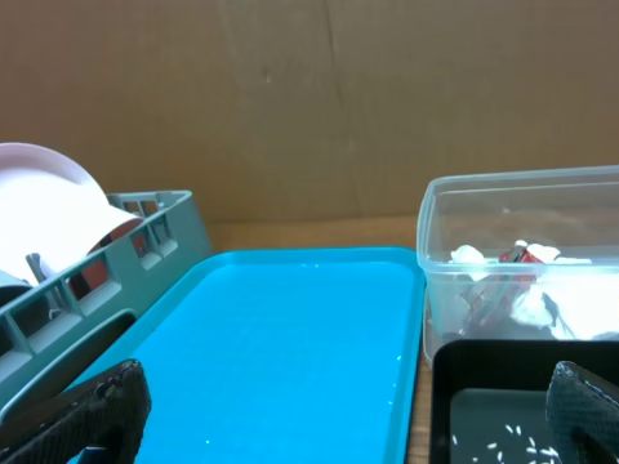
Of point x=605, y=396 and point x=365, y=365, which one is farther from the camera? Reply in plain English. -> Point x=365, y=365 is farther.
nearer the camera? point x=217, y=419 or point x=440, y=215
Reply in plain English. -> It's point x=217, y=419.
From the camera, how far is point x=302, y=444? Reply in plain English. -> Roughly 29.7 centimeters.
Tell me by how much point x=334, y=50 is farther from the camera than point x=334, y=414. Reply in plain English. -> Something like 23.0 centimeters.
Please estimate how far point x=440, y=215 lies from point x=217, y=419. Reply in plain English. -> 28.7 centimeters
how far is it point x=334, y=50 to point x=605, y=396
Reply in plain English. -> I'd say 54.4 centimeters.
